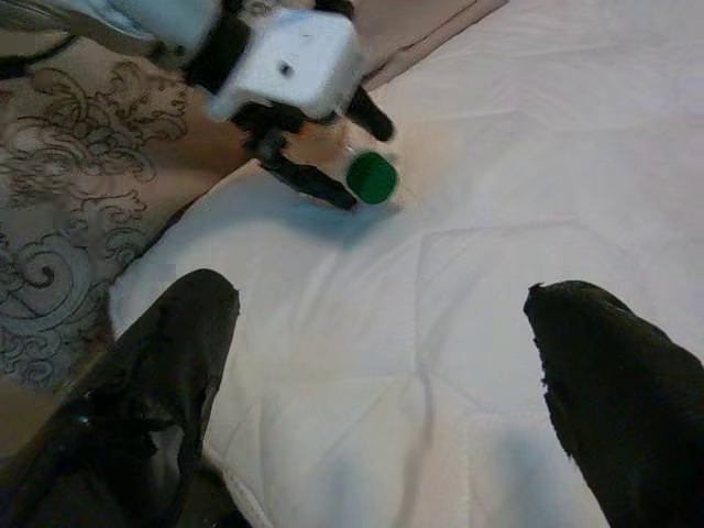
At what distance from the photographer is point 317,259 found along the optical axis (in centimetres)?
28.5

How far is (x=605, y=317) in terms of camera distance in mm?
77

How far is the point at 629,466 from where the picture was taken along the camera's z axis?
6.9 centimetres

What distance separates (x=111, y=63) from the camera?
1.034 feet

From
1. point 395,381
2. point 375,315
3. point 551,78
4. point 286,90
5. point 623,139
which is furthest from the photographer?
point 551,78

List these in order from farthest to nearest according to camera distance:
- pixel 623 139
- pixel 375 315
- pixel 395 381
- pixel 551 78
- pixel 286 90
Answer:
pixel 551 78, pixel 623 139, pixel 375 315, pixel 395 381, pixel 286 90

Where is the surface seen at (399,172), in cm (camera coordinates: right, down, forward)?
(3.5, -6.3, 31.6)

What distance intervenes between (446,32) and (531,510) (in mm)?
423

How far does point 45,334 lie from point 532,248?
33.0 centimetres

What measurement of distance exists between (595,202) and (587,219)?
0.015 metres

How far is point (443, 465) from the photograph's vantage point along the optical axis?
0.194m

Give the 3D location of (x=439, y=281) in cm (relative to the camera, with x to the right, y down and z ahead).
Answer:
(5.0, 1.1, 25.0)

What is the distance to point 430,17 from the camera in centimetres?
44.9

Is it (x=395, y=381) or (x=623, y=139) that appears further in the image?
(x=623, y=139)

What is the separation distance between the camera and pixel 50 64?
0.294 m

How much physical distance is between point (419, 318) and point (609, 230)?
0.116m

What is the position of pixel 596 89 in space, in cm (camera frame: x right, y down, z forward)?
(18.3, -12.7, 32.9)

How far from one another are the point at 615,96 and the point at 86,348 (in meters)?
0.438

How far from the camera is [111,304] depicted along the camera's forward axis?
33.0 cm

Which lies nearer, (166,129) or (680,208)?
(680,208)

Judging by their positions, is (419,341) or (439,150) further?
(439,150)

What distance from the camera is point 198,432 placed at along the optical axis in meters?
0.075

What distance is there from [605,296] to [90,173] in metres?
0.344
